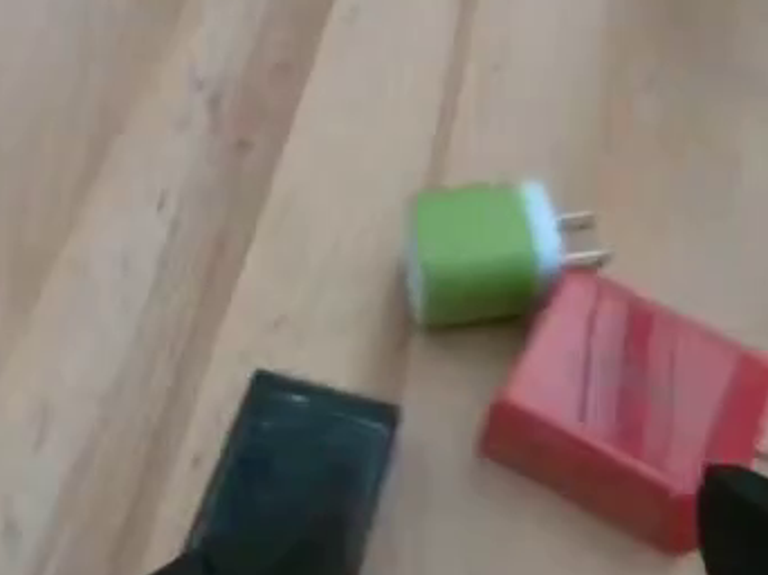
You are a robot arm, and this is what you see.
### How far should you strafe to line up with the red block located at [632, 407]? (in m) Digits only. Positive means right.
0.027

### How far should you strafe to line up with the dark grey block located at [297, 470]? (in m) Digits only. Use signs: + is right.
-0.044

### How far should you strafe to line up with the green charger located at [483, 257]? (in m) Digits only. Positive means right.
-0.004

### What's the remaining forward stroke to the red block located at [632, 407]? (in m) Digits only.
0.046

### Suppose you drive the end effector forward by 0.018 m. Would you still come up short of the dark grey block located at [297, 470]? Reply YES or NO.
YES

